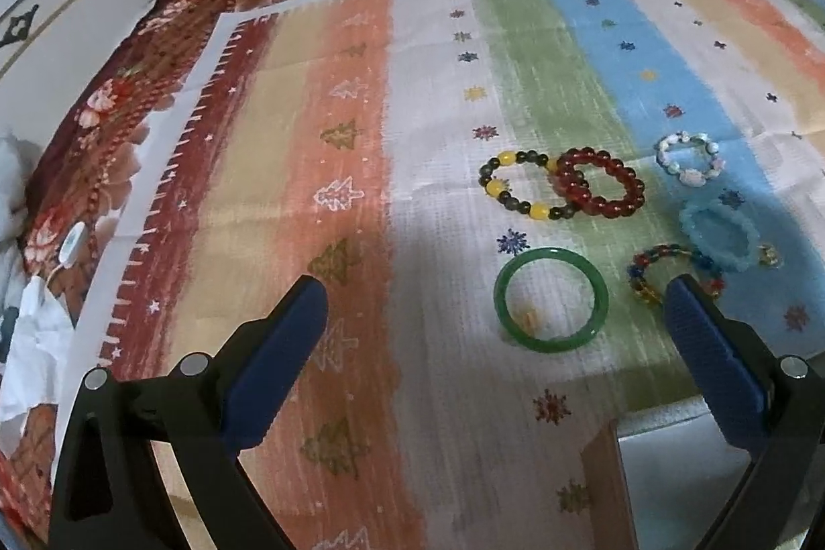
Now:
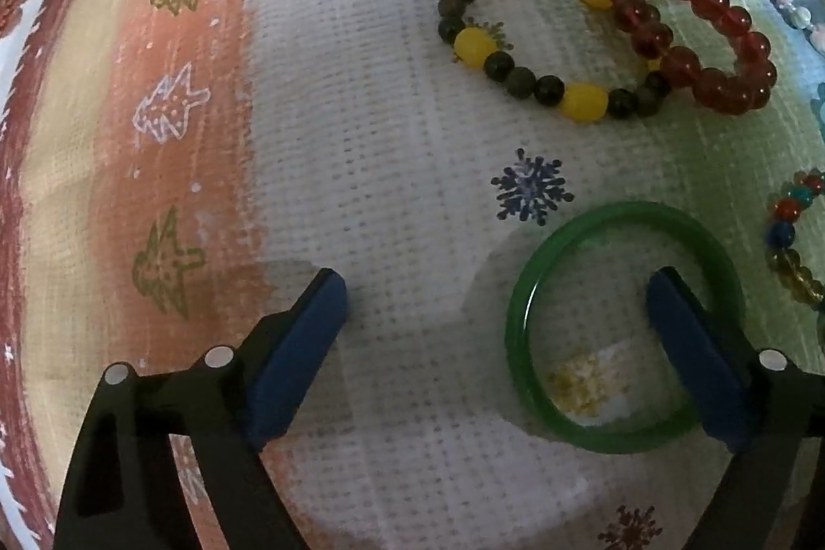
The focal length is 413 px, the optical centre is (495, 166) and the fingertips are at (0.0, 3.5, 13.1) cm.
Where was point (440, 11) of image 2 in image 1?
[480, 172]
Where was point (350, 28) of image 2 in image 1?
[439, 175]
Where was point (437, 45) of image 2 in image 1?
[478, 187]
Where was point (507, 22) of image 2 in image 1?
[510, 178]
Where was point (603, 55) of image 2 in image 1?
[552, 193]
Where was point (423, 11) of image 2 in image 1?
[473, 171]
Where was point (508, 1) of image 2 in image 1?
[512, 168]
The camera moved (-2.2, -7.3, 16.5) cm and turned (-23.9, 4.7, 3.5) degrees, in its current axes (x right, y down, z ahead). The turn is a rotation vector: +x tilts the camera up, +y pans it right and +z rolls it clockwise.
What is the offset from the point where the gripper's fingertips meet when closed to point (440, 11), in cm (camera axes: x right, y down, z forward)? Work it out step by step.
Same point in image 1: (480, 172)
Lens distortion: too large to triangulate
Depth by eye ~ 13.9 cm
Right of the camera ~ -2.0 cm
Down from the camera ~ -5.5 cm
From the fingertips = (right, down, depth) - fingertips = (-2.0, -5.5, 13.9) - (0.0, 3.5, 13.1) = (-2.0, -9.0, 0.8) cm
If I closed now, would that point be between the fingertips? no
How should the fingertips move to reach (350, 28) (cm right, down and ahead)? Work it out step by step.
Same point in image 1: (439, 175)
Lens distortion: too large to triangulate
Depth by eye ~ 13.8 cm
Right of the camera ~ -5.3 cm
Down from the camera ~ -5.0 cm
From the fingertips = (right, down, depth) - fingertips = (-5.3, -5.0, 13.8) - (0.0, 3.5, 13.1) = (-5.3, -8.5, 0.7) cm
If I closed now, would that point be between the fingertips? no
